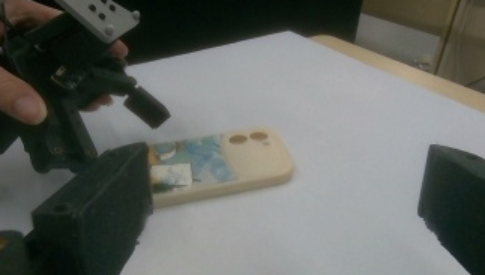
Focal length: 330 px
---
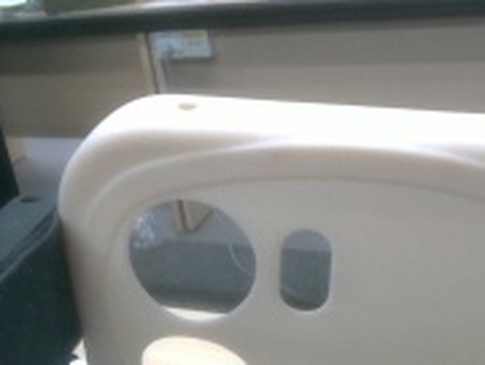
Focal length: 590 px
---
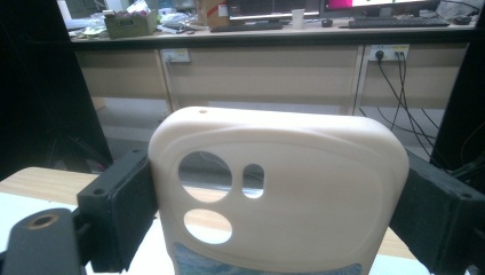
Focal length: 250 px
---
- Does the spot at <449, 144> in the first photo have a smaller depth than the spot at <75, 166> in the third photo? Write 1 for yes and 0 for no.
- 1
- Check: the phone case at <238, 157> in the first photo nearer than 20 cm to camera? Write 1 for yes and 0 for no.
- 0
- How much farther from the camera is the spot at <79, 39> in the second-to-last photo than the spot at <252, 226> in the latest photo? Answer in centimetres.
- 169.7 cm.
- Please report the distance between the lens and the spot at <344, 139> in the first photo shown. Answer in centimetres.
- Approx. 34.2 cm.
